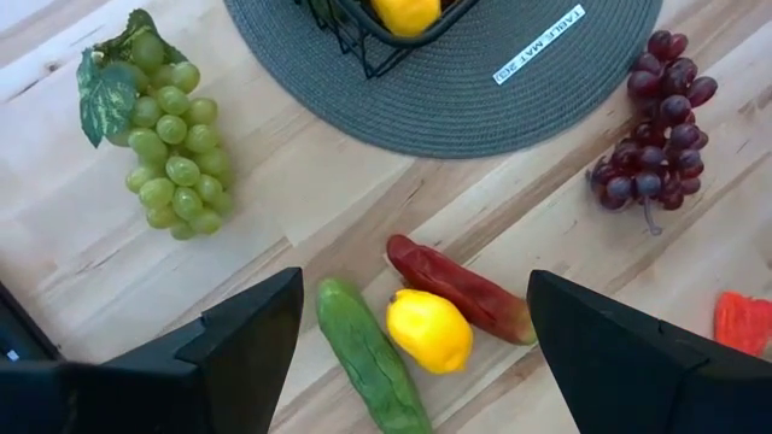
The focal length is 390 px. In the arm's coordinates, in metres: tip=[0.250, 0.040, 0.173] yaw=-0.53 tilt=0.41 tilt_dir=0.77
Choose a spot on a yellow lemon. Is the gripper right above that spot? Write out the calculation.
Yellow lemon: at (427, 326)
Where the gripper would land: (375, 256)
Error right in the image ~ 0.030 m
Error up in the image ~ -0.044 m
Image right, in the arm's axes = (cos(yaw), sin(yaw)) = (cos(-0.53), sin(-0.53)) = (0.863, -0.506)
Image up, in the arm's axes = (-sin(yaw), cos(yaw)) = (0.506, 0.863)
Move = error right * image right + error up * image up = 0.030 * (0.863, -0.506) + (-0.044) * (0.506, 0.863) = (0.004, -0.053) m
New position = tip + move = (0.250, 0.040) + (0.004, -0.053) = (0.254, -0.013) m
Distance to move = sqrt(0.004**2 + (-0.053)**2) = 0.053 m
Lined up (within 0.02 m)? 0.053 >= 0.02, so no
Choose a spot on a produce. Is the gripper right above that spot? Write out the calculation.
Produce: at (491, 308)
Where the gripper would land: (375, 256)
Error right in the image ~ 0.079 m
Error up in the image ~ -0.035 m
Image right, in the arm's axes = (cos(yaw), sin(yaw)) = (cos(-0.53), sin(-0.53)) = (0.863, -0.506)
Image up, in the arm's axes = (-sin(yaw), cos(yaw)) = (0.506, 0.863)
Move = error right * image right + error up * image up = 0.079 * (0.863, -0.506) + (-0.035) * (0.506, 0.863) = (0.050, -0.070) m
New position = tip + move = (0.250, 0.040) + (0.050, -0.070) = (0.300, -0.030) m
Distance to move = sqrt(0.050**2 + (-0.070)**2) = 0.086 m
Lined up (within 0.02 m)? 0.086 >= 0.02, so no
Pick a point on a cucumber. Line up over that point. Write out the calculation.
Cucumber: at (366, 353)
Where the gripper would land: (375, 256)
Error right in the image ~ -0.009 m
Error up in the image ~ -0.063 m
Image right, in the arm's axes = (cos(yaw), sin(yaw)) = (cos(-0.53), sin(-0.53)) = (0.863, -0.506)
Image up, in the arm's axes = (-sin(yaw), cos(yaw)) = (0.506, 0.863)
Move = error right * image right + error up * image up = -0.009 * (0.863, -0.506) + (-0.063) * (0.506, 0.863) = (-0.040, -0.050) m
New position = tip + move = (0.250, 0.040) + (-0.040, -0.050) = (0.210, -0.010) m
Distance to move = sqrt((-0.040)**2 + (-0.050)**2) = 0.064 m
Lined up before the move (within 0.02 m)? 0.064 >= 0.02, so no
